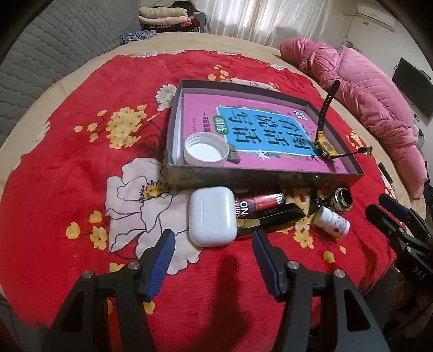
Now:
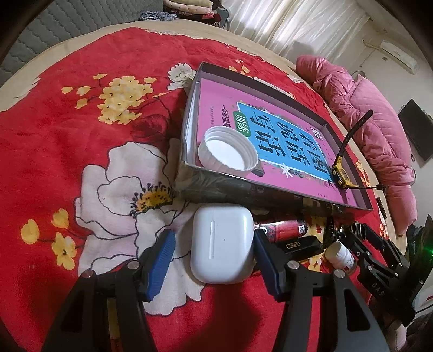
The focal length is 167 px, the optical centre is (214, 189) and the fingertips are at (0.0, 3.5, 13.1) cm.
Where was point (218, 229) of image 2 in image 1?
[206, 205]
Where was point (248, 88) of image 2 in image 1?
[227, 91]
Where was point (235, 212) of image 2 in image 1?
[218, 192]
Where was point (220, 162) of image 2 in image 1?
[197, 159]
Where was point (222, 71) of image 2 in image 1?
[200, 83]
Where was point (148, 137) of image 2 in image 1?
[148, 152]
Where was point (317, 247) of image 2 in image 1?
[297, 211]
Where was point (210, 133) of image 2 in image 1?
[191, 140]
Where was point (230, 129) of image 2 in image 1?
[206, 133]
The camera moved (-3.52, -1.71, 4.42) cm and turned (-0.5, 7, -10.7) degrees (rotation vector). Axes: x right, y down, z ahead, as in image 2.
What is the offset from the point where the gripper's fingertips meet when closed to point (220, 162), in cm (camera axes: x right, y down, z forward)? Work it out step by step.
Same point in image 1: (197, 159)
Lens distortion: small
Without the rotation = (197, 159) rotated by (0.5, -7, 10.7) degrees = (182, 152)
Shift in x = 182 - 220 = -38 px
Pixels from centre = 182 - 214 = -32 px
Depth = (focal length × move right - pixels from centre × move ahead) / shift = (167 × (-3.52) - (-32) × 4.42) / (-38) = (-587.84 - (-141.44)) / (-38) = -446.4 / (-38) = 11.7 cm
Right of the camera = (x - centre x) × depth / focal length = (220 - 214) × 11.7 / 167 = 0.4 cm
Down from the camera = (y - centre y) × depth / focal length = (162 - 189) × 11.7 / 167 = -1.9 cm
From the fingertips = (right, down, depth) - fingertips = (0.4, -1.9, 11.7) - (0.0, 3.5, 13.1) = (0.4, -5.4, -1.4) cm
If I closed now, would that point be between the fingertips? no
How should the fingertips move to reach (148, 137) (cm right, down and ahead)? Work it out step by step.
Same point in image 1: (148, 152)
Lens distortion: small
Without the rotation = (148, 152) rotated by (0.5, -7, 10.7) degrees = (132, 134)
Shift in x = 132 - 148 = -16 px
Pixels from centre = 132 - 214 = -82 px
Depth = (focal length × move right - pixels from centre × move ahead) / shift = (167 × (-3.52) - (-82) × 4.42) / (-16) = (-587.84 - (-362.44)) / (-16) = -225.4 / (-16) = 14.1 cm
Right of the camera ≈ -6.1 cm
Down from the camera ≈ -4.9 cm
From the fingertips = (right, down, depth) - fingertips = (-6.1, -4.9, 14.1) - (0.0, 3.5, 13.1) = (-6.1, -8.4, 1.0) cm
If I closed now, would that point be between the fingertips? no
